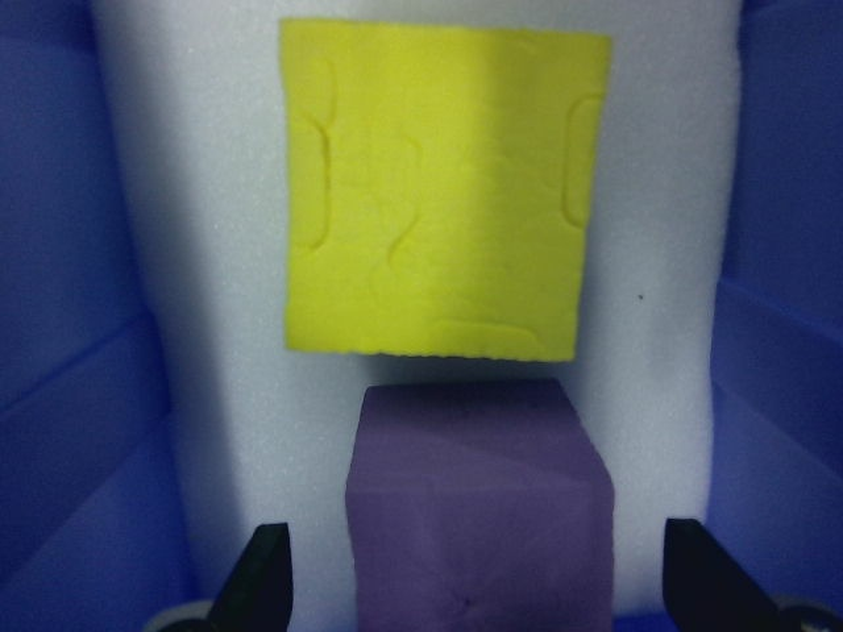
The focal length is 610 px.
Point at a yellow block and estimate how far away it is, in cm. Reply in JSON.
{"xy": [441, 191], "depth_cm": 12.8}
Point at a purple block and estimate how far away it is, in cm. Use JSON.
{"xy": [481, 500], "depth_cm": 13.9}
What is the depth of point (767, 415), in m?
0.164
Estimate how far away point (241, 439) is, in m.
0.195
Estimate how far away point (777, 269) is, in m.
0.155
